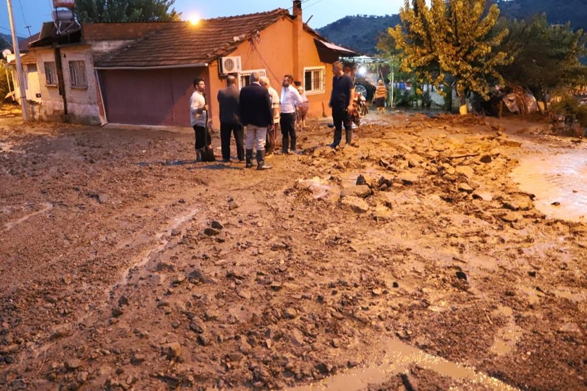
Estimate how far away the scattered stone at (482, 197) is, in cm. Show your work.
Edges: (473, 193), (493, 198)
Physical size: about 31.2 cm
Size in pixels = sqrt((493 - 473)^2 + (198 - 193)^2) = 21 px
Focal length: about 500 px
Depth = focal length * physical size / size in pixels = 500 * 31.2 / 21 = 742.9 cm
